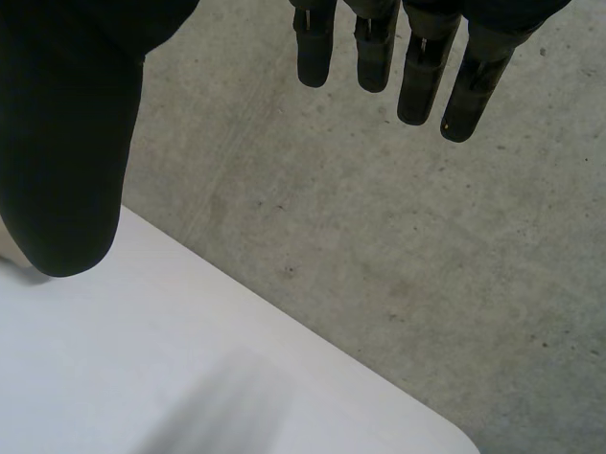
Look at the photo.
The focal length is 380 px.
### Has the surface at (316, 337) got more than 100 cm of space between it and the camera? Answer yes or no.
No

### Can you tell how far the surface at (33, 392) is from the camera (cm)? Roughly is fine. Tell me briefly.
Somewhere near 31 cm.

### Next: the surface at (299, 425) or the surface at (27, 354), which is closer to the camera? Answer in a sentence.
It's the surface at (27, 354).

### What's the depth to the surface at (258, 187) (cm)? Roughly is fine. Answer in a sentence.
It's 70 cm away.

### depth from camera for the surface at (169, 176)
Report lengths in cm. Roughly is fine. Answer in a sentence.
I'd say 73 cm.

### From where this photo was taken, how far away is the surface at (537, 431) (cm)? Roughly is fine. Tell me briefly.
66 cm, roughly.

### How far off is the surface at (316, 337) from the surface at (299, 425) (cm)? Roughly is fine. Tell me briefly.
Around 24 cm.

